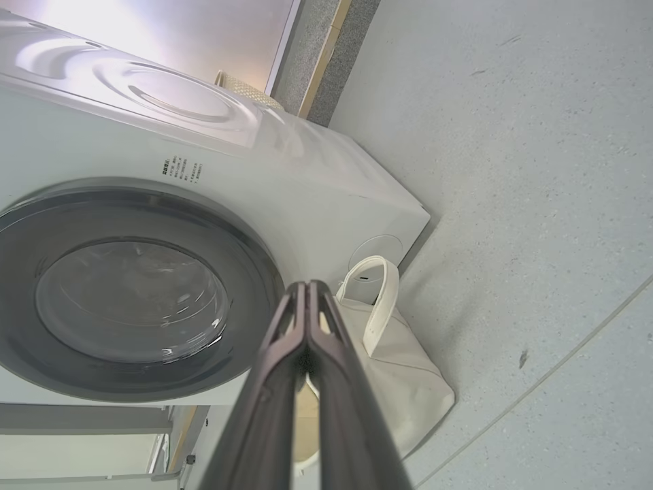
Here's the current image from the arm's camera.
- Work out how much farther point 321,218 lies from the camera than the big white front-loading washing machine located at 78,153 does. [centimeters]
- 17.1 cm
- What is the depth separation between point 649,222 and point 374,48, the farther of the two (centimeters)?
- 59.9 cm
- depth check: point 595,250 vs point 489,74, which is farther
- point 489,74
- In terms of distance to the camera, which is greater: point 152,421 or point 98,136?
- point 152,421
- How far is point 98,136 away from the big white front-loading washing machine located at 78,153 (centimeters)?
- 3.3 cm
